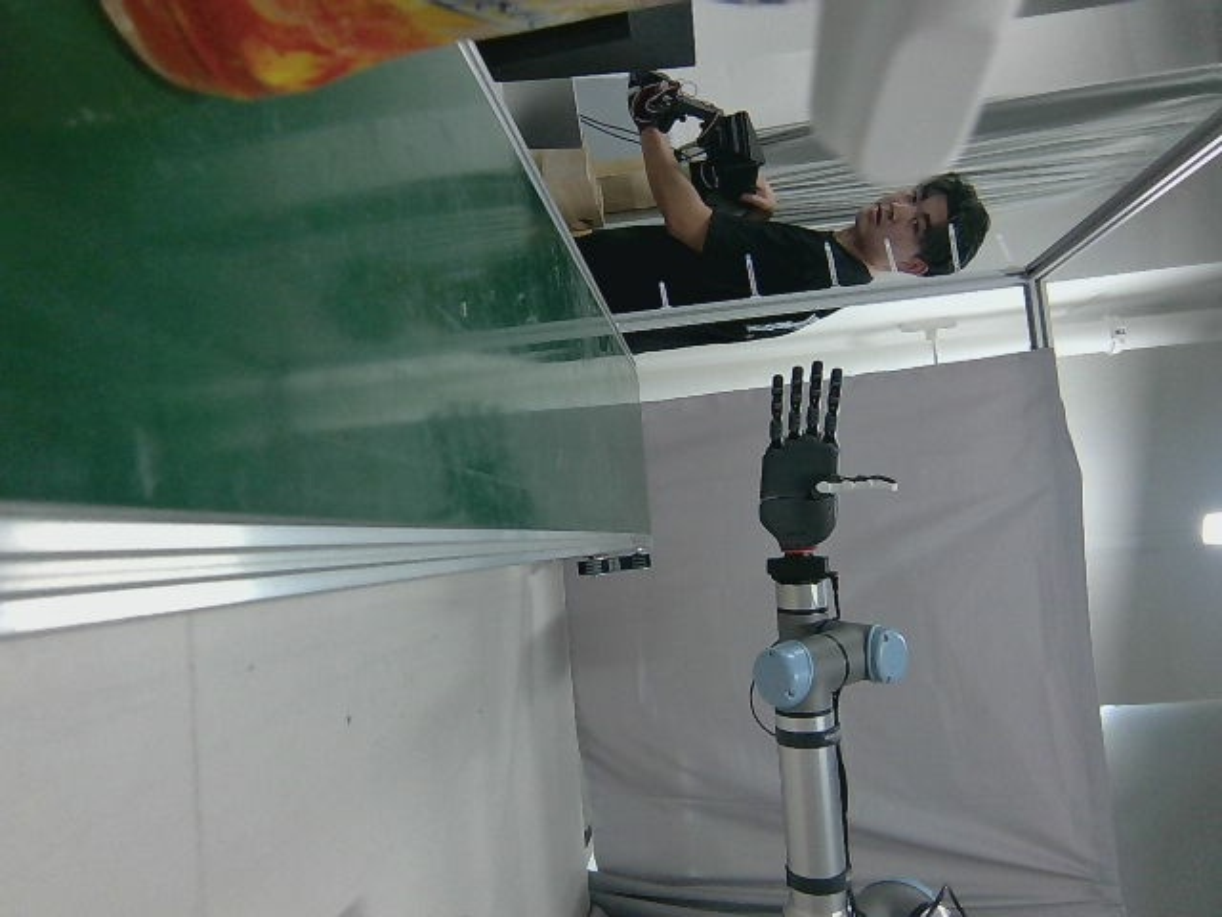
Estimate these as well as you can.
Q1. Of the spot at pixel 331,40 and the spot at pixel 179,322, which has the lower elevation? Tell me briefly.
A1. The spot at pixel 179,322 is lower.

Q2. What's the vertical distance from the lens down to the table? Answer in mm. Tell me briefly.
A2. The camera is at 107 millimeters.

